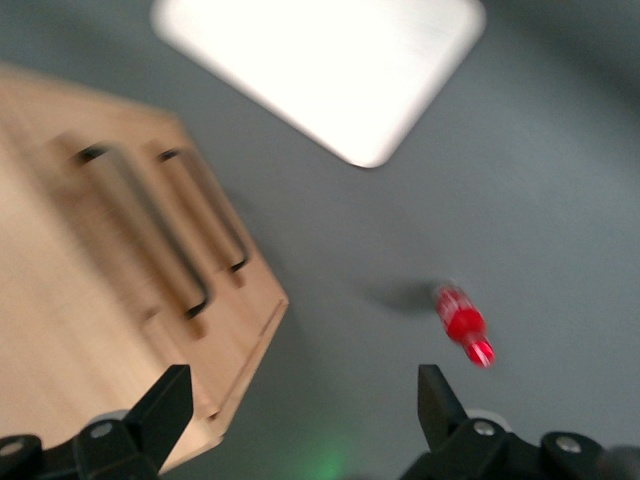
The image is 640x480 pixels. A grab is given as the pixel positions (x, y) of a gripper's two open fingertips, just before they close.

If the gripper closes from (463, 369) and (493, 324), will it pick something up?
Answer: Yes

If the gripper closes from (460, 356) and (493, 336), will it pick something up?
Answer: Yes

